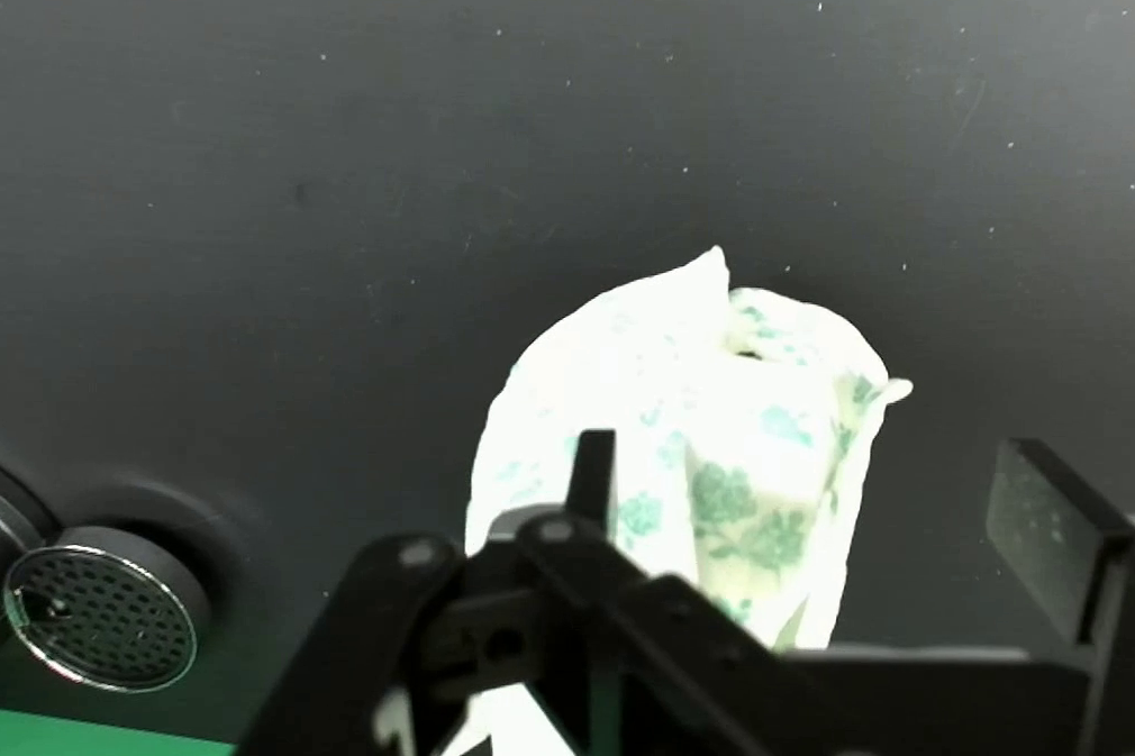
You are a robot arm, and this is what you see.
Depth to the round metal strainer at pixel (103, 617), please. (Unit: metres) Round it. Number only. 0.40
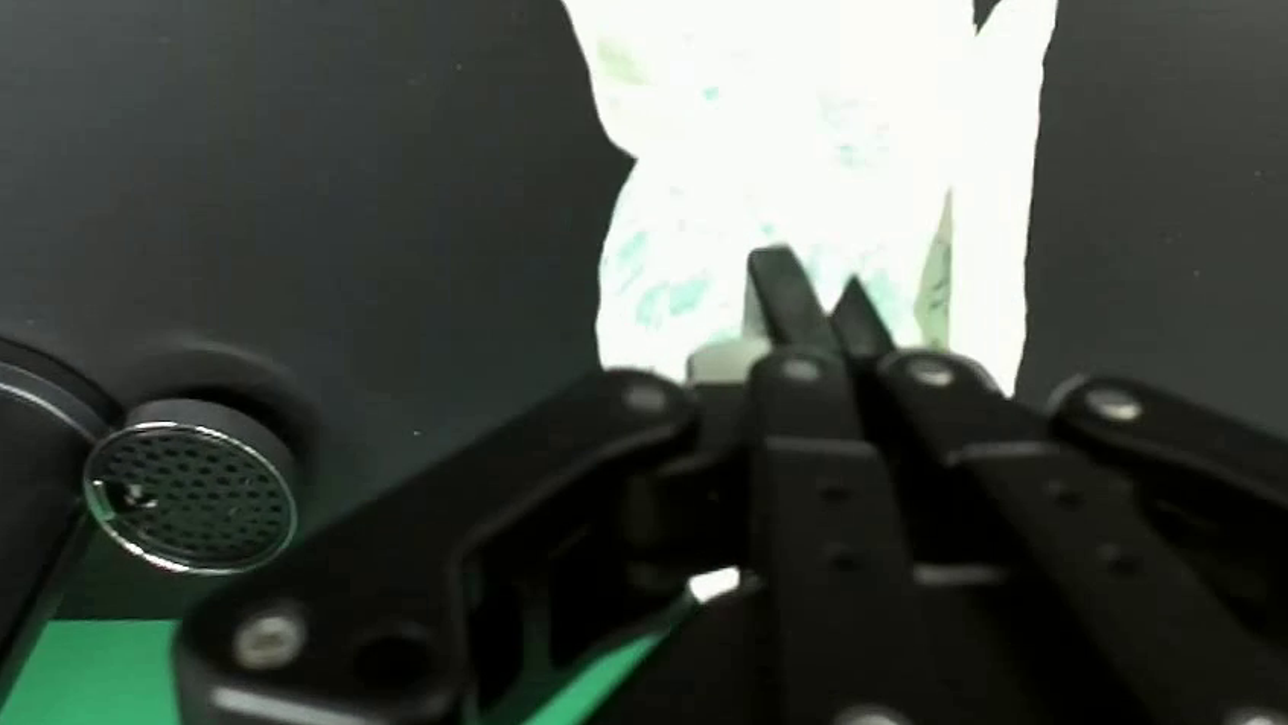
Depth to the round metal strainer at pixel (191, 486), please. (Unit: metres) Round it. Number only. 0.48
